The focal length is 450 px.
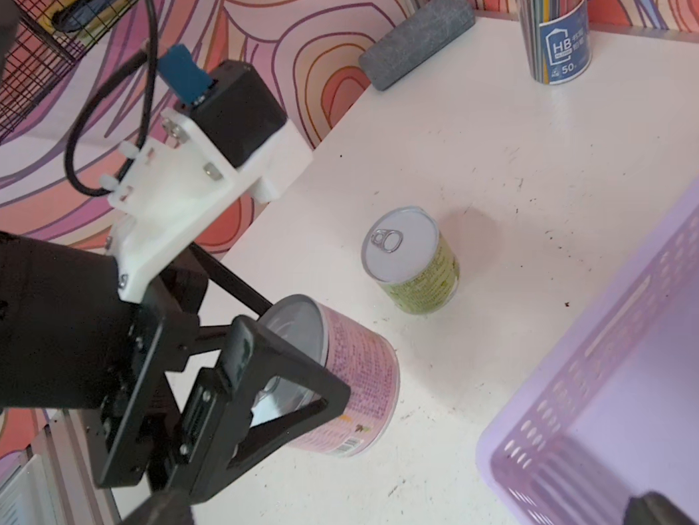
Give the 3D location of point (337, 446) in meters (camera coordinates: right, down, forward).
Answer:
(-0.005, 0.093, 0.247)

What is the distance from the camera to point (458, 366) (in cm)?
37.7

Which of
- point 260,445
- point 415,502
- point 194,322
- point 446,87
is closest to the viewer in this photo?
point 194,322

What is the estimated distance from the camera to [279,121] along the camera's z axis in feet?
0.656

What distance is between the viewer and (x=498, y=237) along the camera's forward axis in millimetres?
420

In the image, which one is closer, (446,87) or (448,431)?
(448,431)

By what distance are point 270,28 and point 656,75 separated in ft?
1.542

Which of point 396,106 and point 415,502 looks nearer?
point 415,502

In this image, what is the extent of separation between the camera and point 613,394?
30.0 centimetres

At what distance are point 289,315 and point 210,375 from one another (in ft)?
0.259

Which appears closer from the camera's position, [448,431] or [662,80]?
[448,431]

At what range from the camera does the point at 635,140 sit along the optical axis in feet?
1.285

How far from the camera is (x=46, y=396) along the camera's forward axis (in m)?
0.182

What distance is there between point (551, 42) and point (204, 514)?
0.548 metres

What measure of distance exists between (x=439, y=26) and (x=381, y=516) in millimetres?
549

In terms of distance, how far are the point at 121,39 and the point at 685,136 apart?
0.590 m

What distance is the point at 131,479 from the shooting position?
0.183 meters

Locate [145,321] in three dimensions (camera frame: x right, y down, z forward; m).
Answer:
(-0.074, 0.021, 0.181)

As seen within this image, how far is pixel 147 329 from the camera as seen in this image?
177 millimetres

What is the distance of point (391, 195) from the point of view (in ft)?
1.720

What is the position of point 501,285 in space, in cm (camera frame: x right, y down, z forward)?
(14.0, 2.0, 39.2)

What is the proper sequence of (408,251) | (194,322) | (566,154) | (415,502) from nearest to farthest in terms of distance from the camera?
(194,322), (415,502), (408,251), (566,154)

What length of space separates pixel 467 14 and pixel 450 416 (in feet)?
1.620
